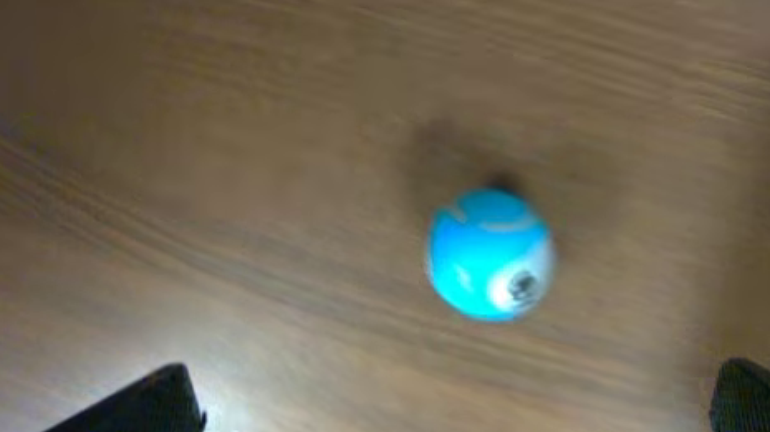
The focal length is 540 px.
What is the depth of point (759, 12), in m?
0.268
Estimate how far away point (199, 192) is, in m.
0.323
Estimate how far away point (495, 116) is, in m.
0.292
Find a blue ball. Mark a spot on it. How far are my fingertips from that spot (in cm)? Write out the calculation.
Where the fingertips would meet: at (456, 390), depth ≈ 9.5 cm
Blue ball: at (490, 252), depth ≈ 23.5 cm
Ahead = object depth - fingertip depth = 23.5 - 9.5 = 14.0 cm
Right of the fingertips ≈ 1.3 cm
Down from the fingertips ≈ -1.1 cm
Distance = sqrt(ahead^2 + right^2 + down^2) = sqrt(14.0^2 + 1.3^2 + (-1.1)^2) = 14.1 cm
